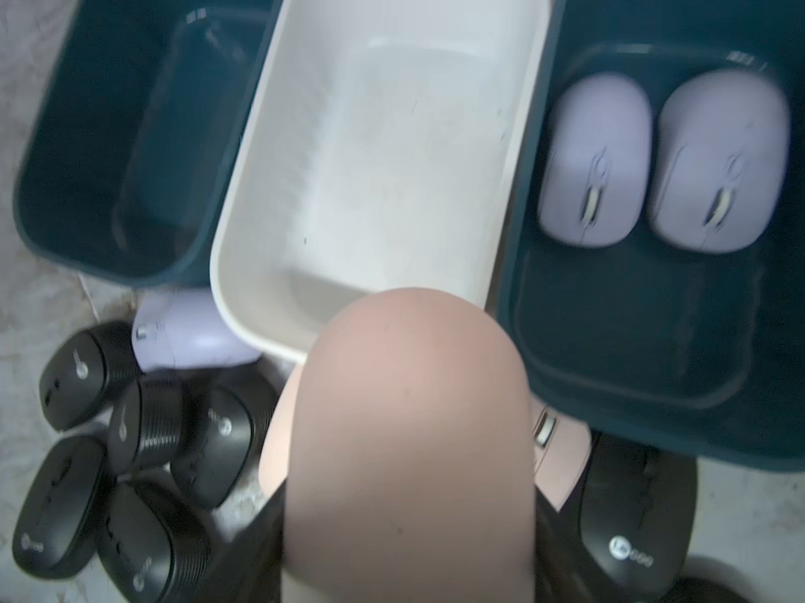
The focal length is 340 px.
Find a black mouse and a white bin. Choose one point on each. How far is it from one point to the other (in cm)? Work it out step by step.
Black mouse: pixel (54, 545), depth ≈ 23.9 cm
White bin: pixel (376, 164), depth ≈ 25.6 cm
Difference in the image plane ≈ 34.4 cm
Depth difference = 25.6 - 23.9 = 1.7 cm
Distance = sqrt(difference in the image plane^2 + depth difference^2) = sqrt(34.4^2 + 1.7^2) = 34.4 cm
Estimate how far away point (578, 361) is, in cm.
21.5
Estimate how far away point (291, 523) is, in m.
0.070
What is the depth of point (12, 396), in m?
0.297
